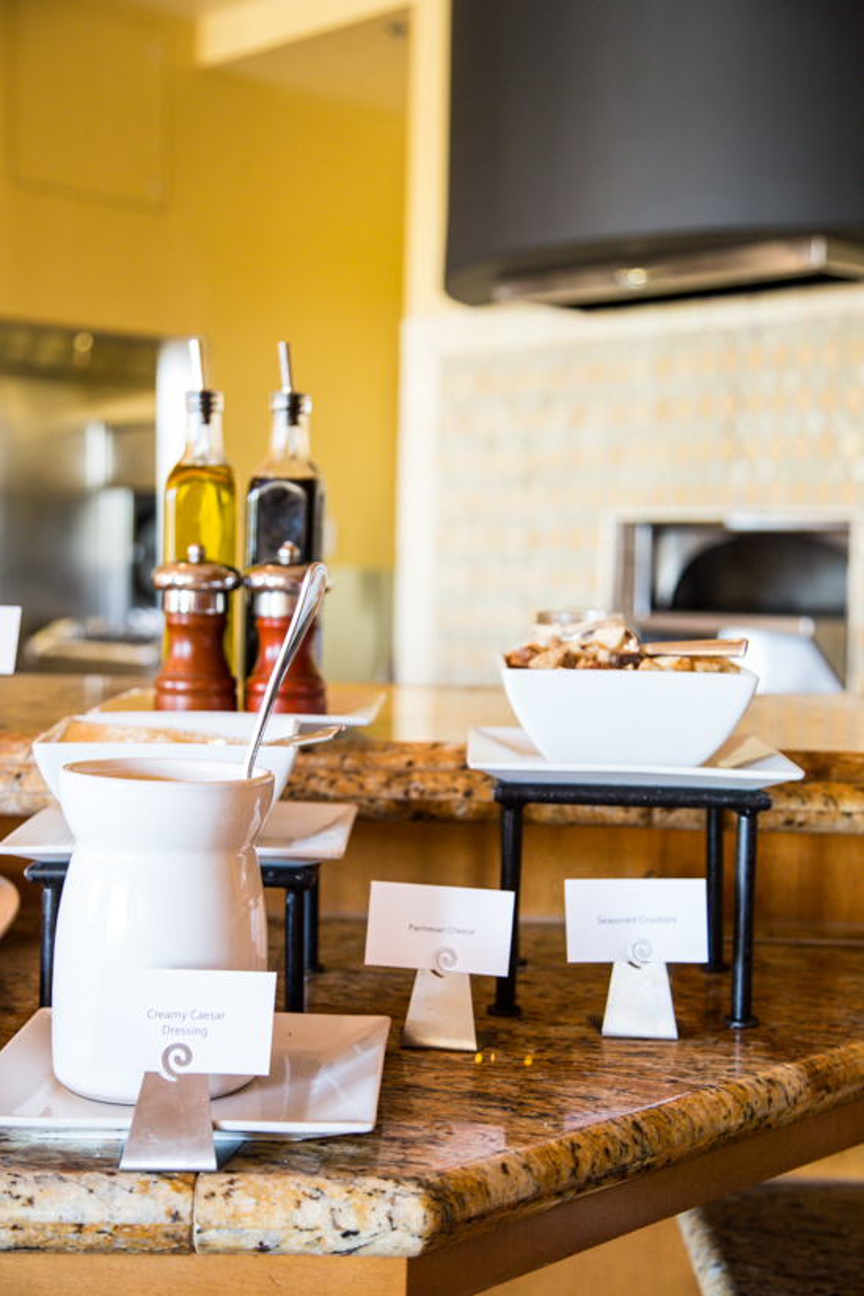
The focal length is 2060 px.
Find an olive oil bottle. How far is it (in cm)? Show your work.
Position in the image: (201, 486)
Endpoints: (195, 338), (230, 662)
Apparent size = sqrt((230 - 195)^2 + (662 - 338)^2) = 326 px
Real size ≈ 29.4 cm
Depth = focal length * real size / apparent size = 2060 * 29.4 / 326 = 185.8 cm
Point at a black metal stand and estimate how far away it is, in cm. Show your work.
Position in the image: (269, 875)
Endpoints: (43, 922), (316, 926)
Apparent size = sqrt((316 - 43)^2 + (926 - 922)^2) = 273 px
Real size ≈ 18.7 cm
Depth = focal length * real size / apparent size = 2060 * 18.7 / 273 = 141.1 cm
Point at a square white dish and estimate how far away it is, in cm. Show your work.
Position in the image: (534, 768)
Endpoints: (468, 756), (801, 778)
Apparent size = sqrt((801 - 468)^2 + (778 - 756)^2) = 334 px
Real size ≈ 23.4 cm
Depth = focal length * real size / apparent size = 2060 * 23.4 / 334 = 144.3 cm
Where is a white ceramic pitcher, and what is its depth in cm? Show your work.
Position in the image: (153, 893)
Endpoints: (80, 1094), (200, 761)
Apparent size = sqrt((200 - 80)^2 + (1094 - 761)^2) = 354 px
Real size ≈ 20.8 cm
Depth = focal length * real size / apparent size = 2060 * 20.8 / 354 = 121.0 cm
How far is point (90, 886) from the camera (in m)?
1.211
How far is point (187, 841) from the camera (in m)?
1.201
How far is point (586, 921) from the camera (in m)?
1.411
